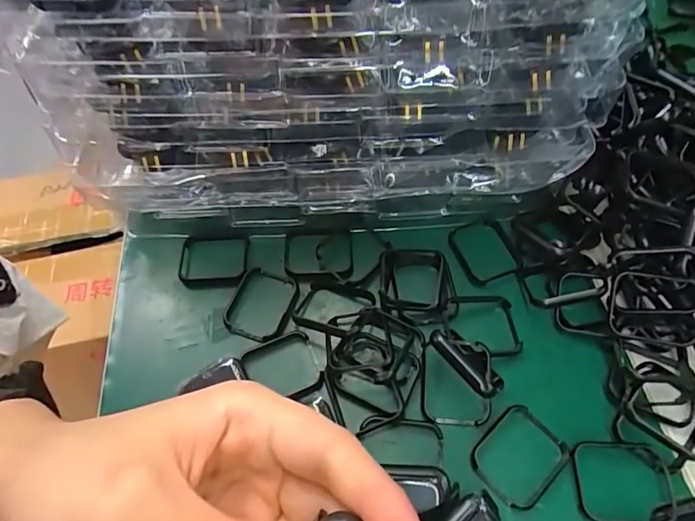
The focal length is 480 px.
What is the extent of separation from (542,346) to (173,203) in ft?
0.79

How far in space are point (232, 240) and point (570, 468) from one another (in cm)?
23.9

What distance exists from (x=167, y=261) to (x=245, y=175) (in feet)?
0.31

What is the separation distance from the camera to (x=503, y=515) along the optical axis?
232 mm

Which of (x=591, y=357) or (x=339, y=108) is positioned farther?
(x=591, y=357)

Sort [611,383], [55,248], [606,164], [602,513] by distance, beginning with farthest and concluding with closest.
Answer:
[55,248] → [606,164] → [611,383] → [602,513]

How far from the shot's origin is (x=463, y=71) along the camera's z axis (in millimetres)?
241

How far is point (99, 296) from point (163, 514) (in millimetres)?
627

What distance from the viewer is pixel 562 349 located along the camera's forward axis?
27.9 cm

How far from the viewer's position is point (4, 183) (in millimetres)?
776

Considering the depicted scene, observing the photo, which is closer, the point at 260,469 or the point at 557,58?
the point at 260,469

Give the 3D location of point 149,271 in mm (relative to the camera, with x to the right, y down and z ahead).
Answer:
(-134, 8, 326)

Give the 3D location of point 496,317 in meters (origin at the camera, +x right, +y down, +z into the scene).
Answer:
(0.092, 0.034, 0.291)

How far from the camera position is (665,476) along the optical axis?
0.24 meters

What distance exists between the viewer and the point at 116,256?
0.72 m

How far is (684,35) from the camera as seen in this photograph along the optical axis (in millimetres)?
414

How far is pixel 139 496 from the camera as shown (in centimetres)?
13.0

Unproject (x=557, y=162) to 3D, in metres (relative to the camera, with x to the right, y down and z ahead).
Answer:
(0.125, -0.059, 0.280)

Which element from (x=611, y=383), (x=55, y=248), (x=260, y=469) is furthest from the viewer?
(x=55, y=248)

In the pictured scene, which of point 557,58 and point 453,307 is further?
point 453,307

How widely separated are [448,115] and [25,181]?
2.597 ft

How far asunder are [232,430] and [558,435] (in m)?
0.18

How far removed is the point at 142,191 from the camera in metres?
0.29
